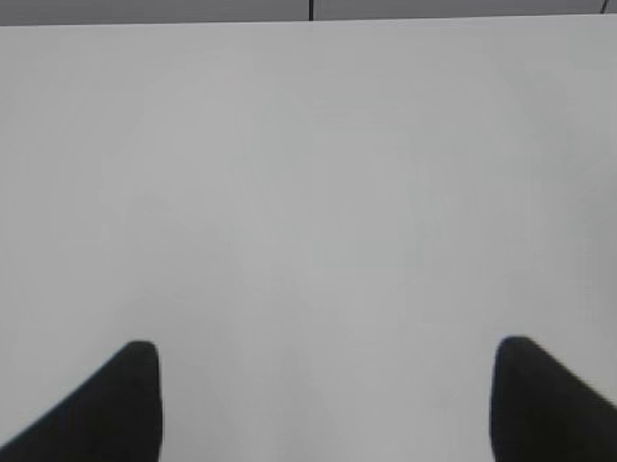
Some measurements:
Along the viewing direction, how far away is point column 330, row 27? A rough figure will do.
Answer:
69 cm
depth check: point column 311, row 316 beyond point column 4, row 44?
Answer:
no
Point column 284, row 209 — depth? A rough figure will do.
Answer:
50 cm
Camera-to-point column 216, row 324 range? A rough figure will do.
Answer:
43 cm
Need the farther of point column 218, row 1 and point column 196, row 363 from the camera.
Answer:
point column 218, row 1
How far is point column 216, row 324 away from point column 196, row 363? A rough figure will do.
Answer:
3 cm
